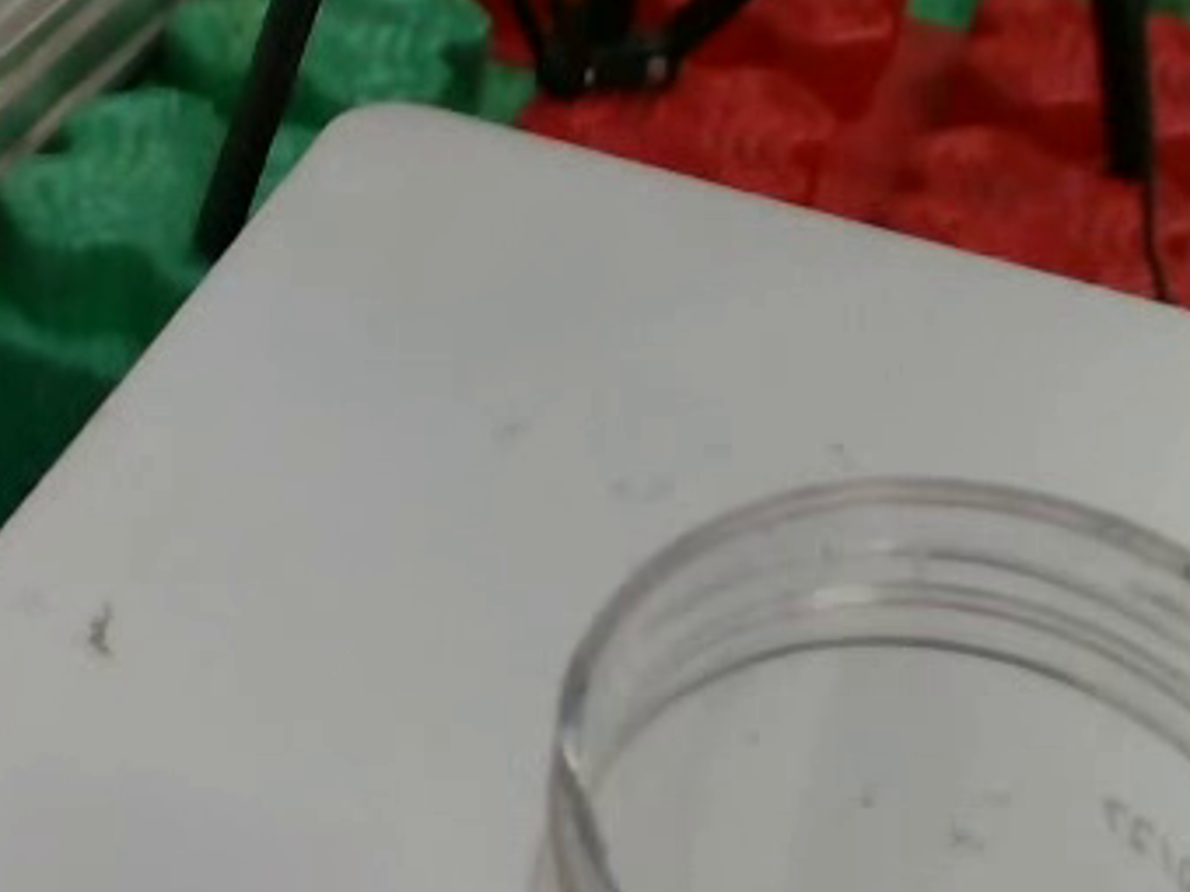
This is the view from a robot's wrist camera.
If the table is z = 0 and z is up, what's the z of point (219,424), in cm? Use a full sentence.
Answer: Measured up from the table, point (219,424) is at 0.0 centimeters.
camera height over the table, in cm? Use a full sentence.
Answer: The camera is 34.5 centimeters above the table.
